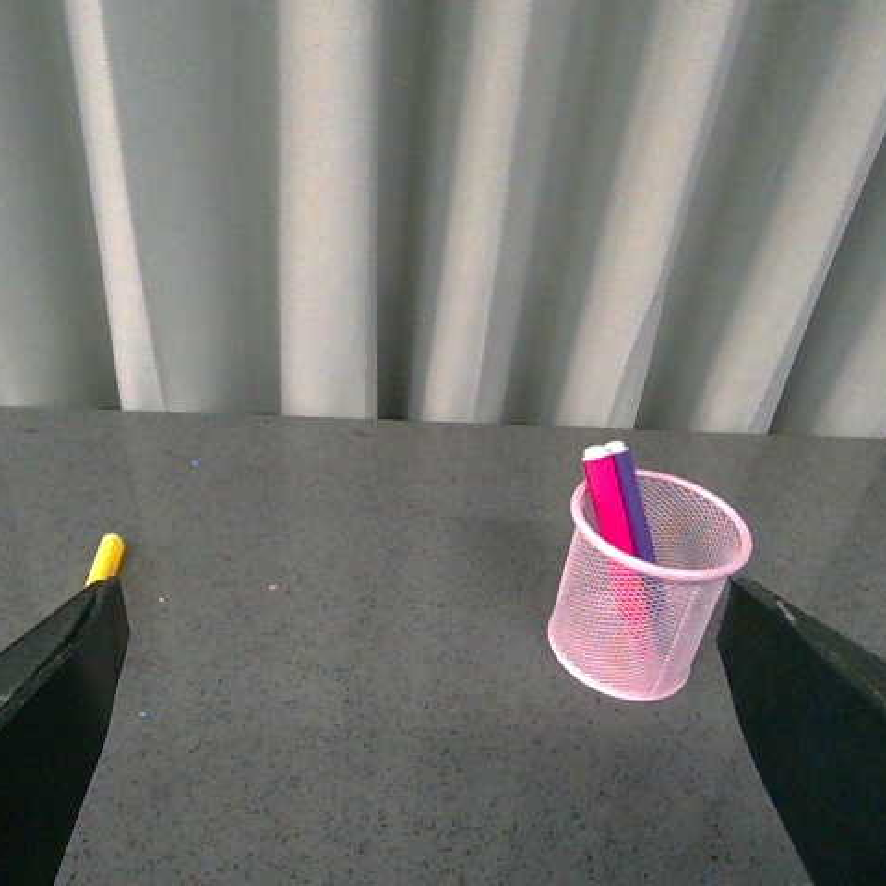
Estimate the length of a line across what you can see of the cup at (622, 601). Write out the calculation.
Real span ≈ 12.7 cm
Edge pixels: (582, 681), (684, 480)
Apparent span = √((684 − 582)² + (681 − 480)²) = 225 px
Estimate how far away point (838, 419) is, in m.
0.691
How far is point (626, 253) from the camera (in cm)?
58.7
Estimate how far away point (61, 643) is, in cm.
8.3
